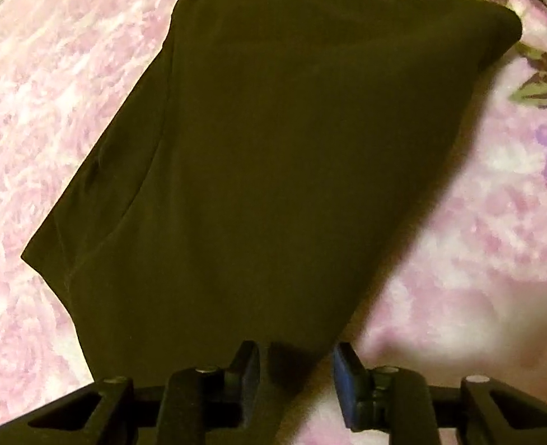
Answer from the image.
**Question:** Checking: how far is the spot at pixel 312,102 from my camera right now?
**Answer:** Roughly 9.1 in.

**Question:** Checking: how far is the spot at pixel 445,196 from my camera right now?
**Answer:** Roughly 7.8 in.

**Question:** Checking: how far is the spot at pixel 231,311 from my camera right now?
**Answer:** Roughly 8.1 in.

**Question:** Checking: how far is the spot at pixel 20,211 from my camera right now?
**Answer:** Roughly 13.8 in.

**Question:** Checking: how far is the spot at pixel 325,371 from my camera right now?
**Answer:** Roughly 7.3 in.

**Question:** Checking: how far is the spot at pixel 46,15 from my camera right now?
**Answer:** Roughly 22.3 in.

